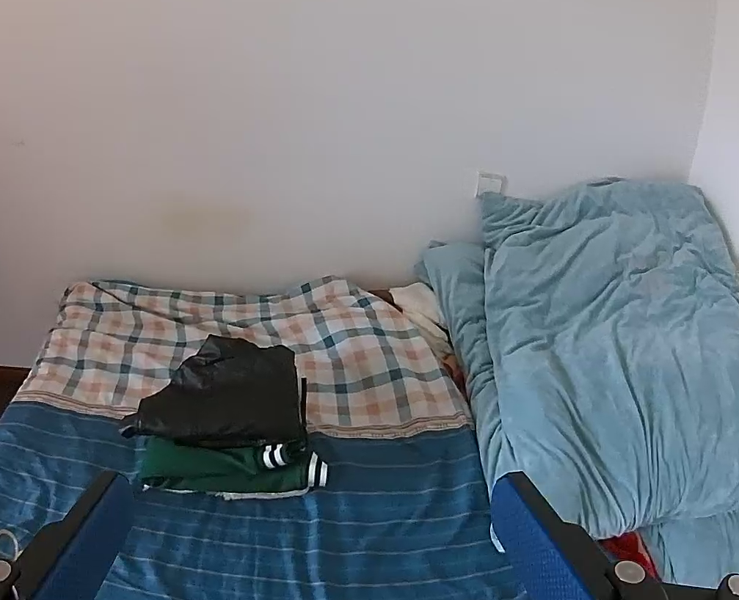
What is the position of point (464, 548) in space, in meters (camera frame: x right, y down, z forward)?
(0.189, 0.448, 0.728)

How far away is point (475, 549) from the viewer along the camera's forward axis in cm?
72.7

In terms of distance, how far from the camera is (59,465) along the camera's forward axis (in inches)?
27.59

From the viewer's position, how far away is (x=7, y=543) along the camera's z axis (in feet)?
1.742

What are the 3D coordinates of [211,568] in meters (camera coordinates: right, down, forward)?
(-0.254, 0.445, 0.621)

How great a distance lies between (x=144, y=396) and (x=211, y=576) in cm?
46.2

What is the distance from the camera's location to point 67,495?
65.4 centimetres

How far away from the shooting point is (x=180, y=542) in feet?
2.124

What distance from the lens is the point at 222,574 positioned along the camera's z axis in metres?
0.615

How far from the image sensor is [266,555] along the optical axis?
0.664 m

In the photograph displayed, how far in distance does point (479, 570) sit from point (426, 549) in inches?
4.25

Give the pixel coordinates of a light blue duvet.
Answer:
(623,356)

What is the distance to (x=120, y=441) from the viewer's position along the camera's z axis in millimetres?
792
